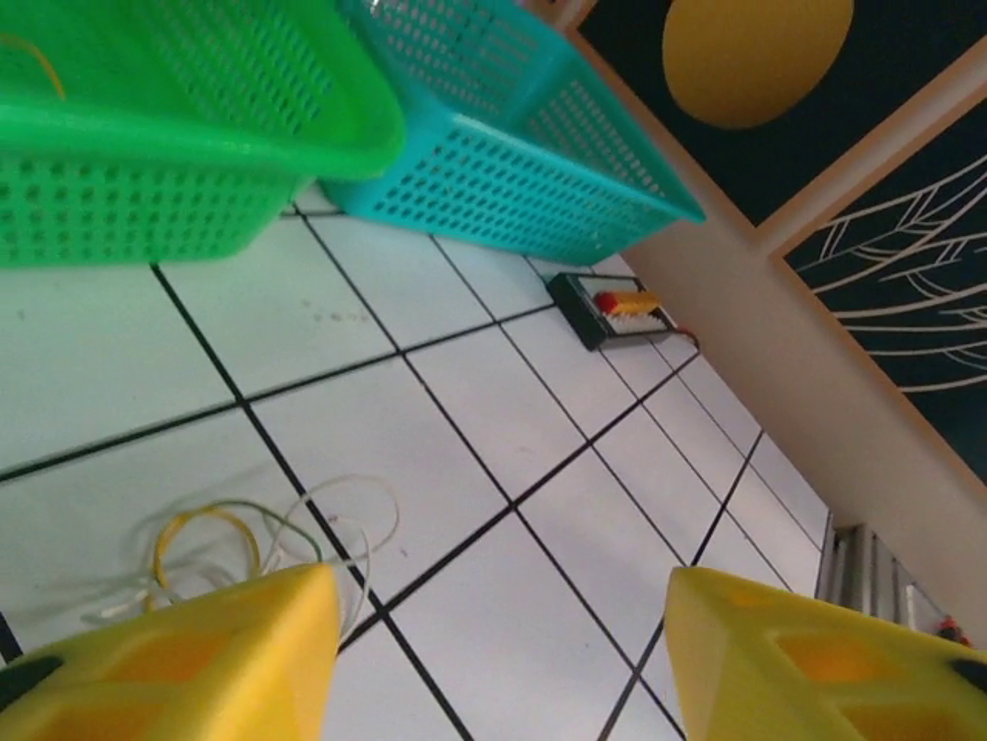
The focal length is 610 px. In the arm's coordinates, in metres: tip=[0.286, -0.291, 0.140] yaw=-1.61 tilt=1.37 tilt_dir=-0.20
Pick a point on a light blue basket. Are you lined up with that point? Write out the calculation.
Light blue basket: pixel (526, 161)
Where the gripper would land if lowered straight down: below the image
Error right in the image: about 0.049 m
Error up in the image: about 0.309 m
Image right, in the arm's axes = (cos(yaw), sin(yaw)) = (cos(-1.61), sin(-1.61)) = (-0.039, -0.999)
Image up, in the arm's axes = (-sin(yaw), cos(yaw)) = (0.999, -0.039)
Move = error right * image right + error up * image up = 0.049 * (-0.039, -0.999) + 0.309 * (0.999, -0.039) = (0.307, -0.061) m
Target = tip + move = (0.286, -0.291) + (0.307, -0.061) = (0.593, -0.352) m
Length of the move = sqrt(0.307^2 + (-0.061)^2) = 0.313 m
Lined up (within 0.02 m)? 0.313 >= 0.02, so no
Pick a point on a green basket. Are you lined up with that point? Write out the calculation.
Green basket: pixel (165, 122)
Where the gripper would land if lowered straight down: below the image
Error right in the image: about -0.090 m
Error up in the image: about 0.119 m
Image right, in the arm's axes = (cos(yaw), sin(yaw)) = (cos(-1.61), sin(-1.61)) = (-0.039, -0.999)
Image up, in the arm's axes = (-sin(yaw), cos(yaw)) = (0.999, -0.039)
Move = error right * image right + error up * image up = -0.090 * (-0.039, -0.999) + 0.119 * (0.999, -0.039) = (0.122, 0.085) m
Target = tip + move = (0.286, -0.291) + (0.122, 0.085) = (0.408, -0.206) m
Length of the move = sqrt(0.122^2 + 0.085^2) = 0.149 m
Lined up (within 0.02 m)? 0.149 >= 0.02, so no
